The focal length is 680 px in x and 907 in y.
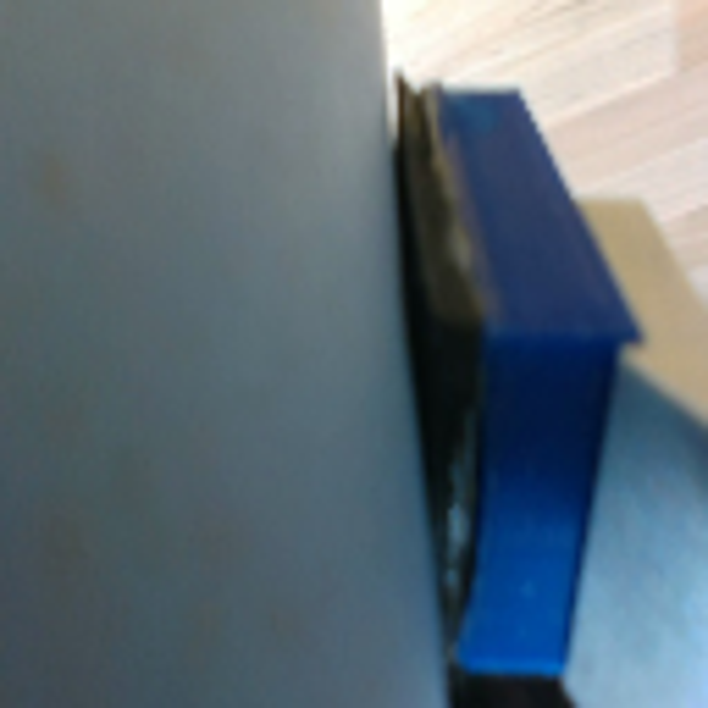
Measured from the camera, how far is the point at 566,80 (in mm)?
349

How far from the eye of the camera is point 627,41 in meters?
0.341

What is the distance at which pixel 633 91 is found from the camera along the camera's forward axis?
354 mm

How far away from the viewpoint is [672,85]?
354mm

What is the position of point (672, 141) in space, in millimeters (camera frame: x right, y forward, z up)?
(170, 370, 85)

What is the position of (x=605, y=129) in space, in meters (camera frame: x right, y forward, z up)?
(0.133, 0.365, 0.088)

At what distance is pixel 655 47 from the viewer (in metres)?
0.343

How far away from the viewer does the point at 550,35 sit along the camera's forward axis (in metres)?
0.337

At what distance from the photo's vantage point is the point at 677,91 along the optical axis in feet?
1.167

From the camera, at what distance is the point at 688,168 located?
0.379 metres

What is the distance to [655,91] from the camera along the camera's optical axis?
0.355 metres
